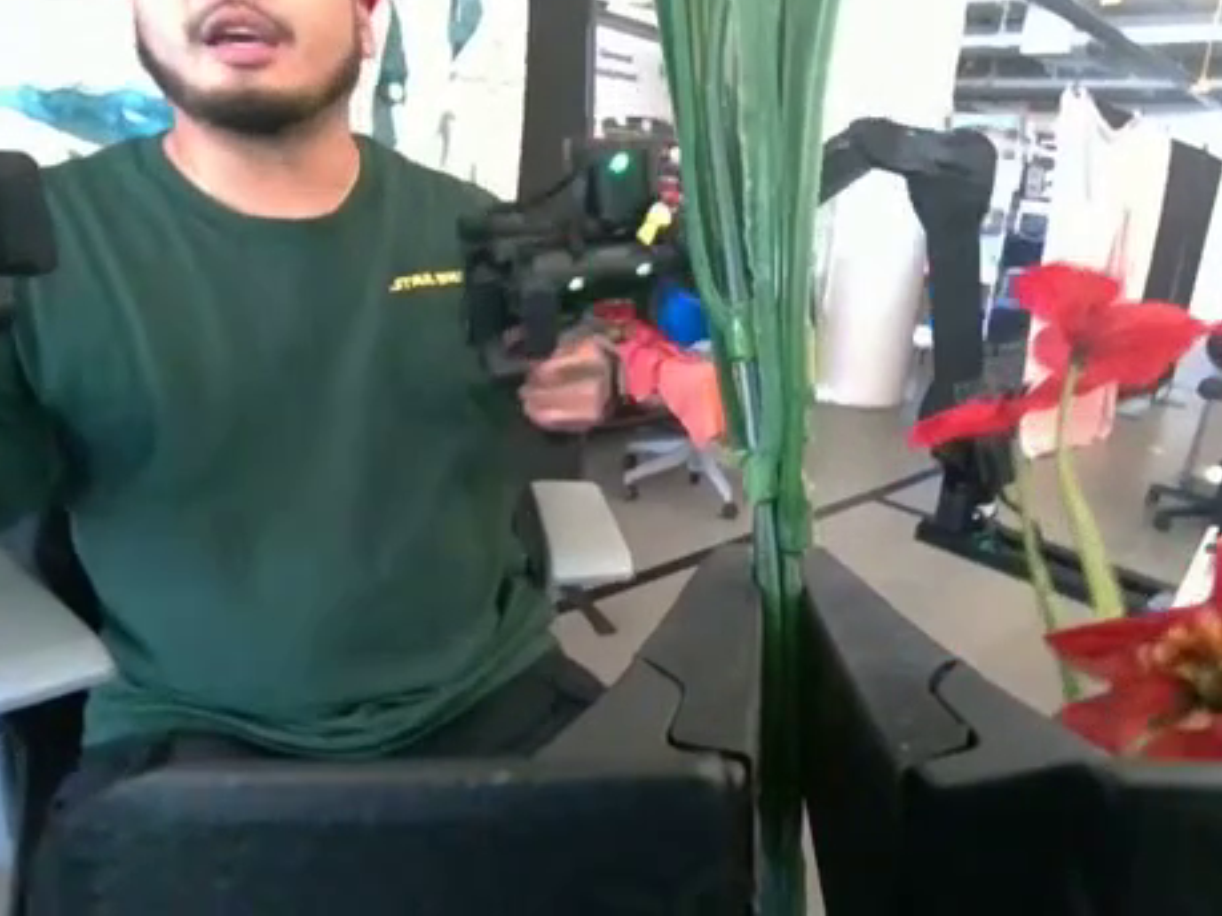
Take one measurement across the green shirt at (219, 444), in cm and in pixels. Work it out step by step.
Real span ≈ 39.9 cm
Edge pixels: (216, 732), (222, 207)
Span in the image = √((222 − 216)² + (732 − 207)²) = 525 px
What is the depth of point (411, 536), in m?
0.685
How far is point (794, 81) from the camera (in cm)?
8.9
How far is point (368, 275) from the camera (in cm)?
63.7
